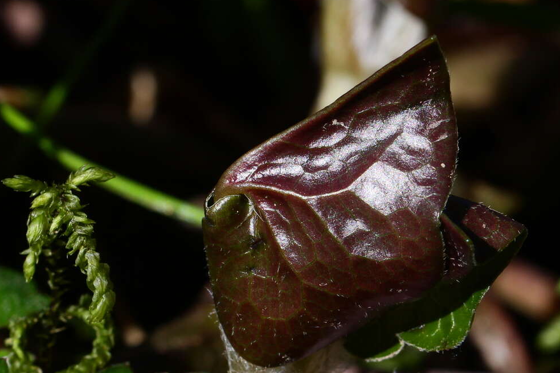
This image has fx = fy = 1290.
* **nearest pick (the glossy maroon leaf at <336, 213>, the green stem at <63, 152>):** the glossy maroon leaf
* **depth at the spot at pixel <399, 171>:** 4.1 inches
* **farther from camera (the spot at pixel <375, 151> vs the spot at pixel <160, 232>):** the spot at pixel <160, 232>
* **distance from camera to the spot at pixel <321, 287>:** 4.2 inches
